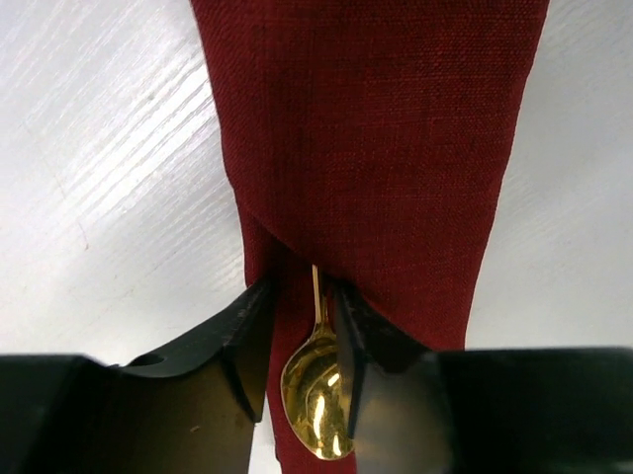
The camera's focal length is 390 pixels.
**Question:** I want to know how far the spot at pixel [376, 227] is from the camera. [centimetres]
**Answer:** 13.7 centimetres.

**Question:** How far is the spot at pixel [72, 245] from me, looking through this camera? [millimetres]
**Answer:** 154 millimetres.

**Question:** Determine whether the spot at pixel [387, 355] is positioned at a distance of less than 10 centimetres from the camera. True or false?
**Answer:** True.

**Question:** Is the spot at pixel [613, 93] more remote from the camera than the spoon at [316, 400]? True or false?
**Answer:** False.

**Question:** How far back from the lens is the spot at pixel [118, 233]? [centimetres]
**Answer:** 15.3 centimetres.

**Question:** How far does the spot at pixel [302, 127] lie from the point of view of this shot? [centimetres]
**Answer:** 11.9 centimetres.

